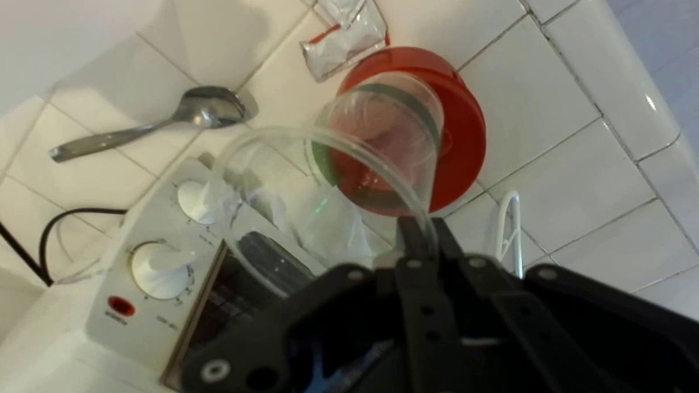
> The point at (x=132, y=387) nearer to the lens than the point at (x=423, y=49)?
yes
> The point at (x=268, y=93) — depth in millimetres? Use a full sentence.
The z-distance from the camera to the point at (x=268, y=93) is 354 mm.
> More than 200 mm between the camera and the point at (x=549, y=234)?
yes
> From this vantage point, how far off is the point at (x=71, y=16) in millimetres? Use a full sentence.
The distance between the lens and the point at (x=71, y=16) is 219 mm.
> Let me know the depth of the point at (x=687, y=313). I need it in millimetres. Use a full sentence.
The distance between the lens and the point at (x=687, y=313) is 482 mm.
